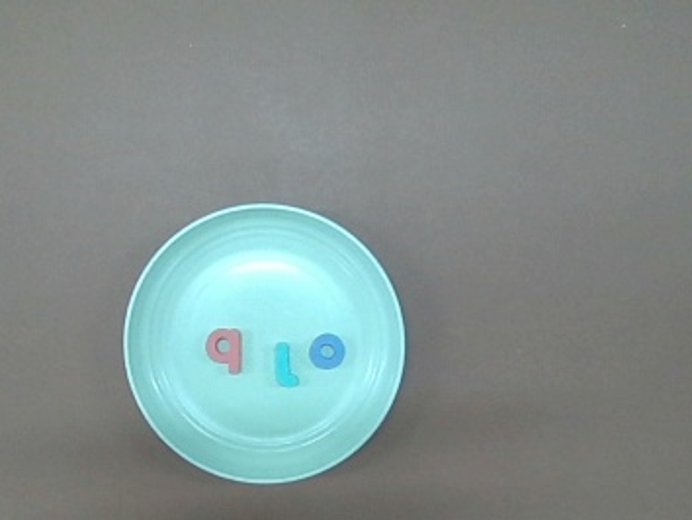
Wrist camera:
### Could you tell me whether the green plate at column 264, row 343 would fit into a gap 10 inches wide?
Yes.

